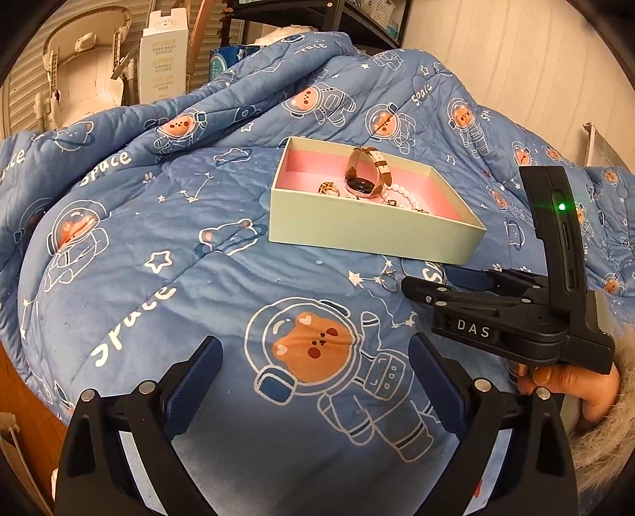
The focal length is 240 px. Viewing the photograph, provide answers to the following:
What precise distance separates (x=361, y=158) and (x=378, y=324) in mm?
220

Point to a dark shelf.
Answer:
(317,15)

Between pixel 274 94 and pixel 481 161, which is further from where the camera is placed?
pixel 481 161

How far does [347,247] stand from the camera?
0.204 meters

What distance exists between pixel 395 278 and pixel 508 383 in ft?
0.454

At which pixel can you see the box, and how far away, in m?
(357, 230), 0.191 m

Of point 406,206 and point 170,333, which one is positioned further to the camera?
point 406,206

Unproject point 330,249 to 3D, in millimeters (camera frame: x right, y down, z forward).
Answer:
(12, -15, 204)

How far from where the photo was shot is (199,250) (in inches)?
6.78

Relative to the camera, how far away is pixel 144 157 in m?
0.222

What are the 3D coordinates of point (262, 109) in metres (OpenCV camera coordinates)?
(-0.088, -0.258, 0.329)

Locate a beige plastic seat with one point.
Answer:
(83, 67)

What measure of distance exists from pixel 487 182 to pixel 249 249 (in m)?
0.518

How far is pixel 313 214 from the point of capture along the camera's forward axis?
18.0 cm

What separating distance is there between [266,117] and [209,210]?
0.213 meters

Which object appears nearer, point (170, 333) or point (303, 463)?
point (303, 463)

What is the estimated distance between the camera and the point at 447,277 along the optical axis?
8.28 inches

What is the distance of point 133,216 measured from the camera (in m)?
0.176

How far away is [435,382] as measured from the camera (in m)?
0.080

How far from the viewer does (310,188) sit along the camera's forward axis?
0.898ft
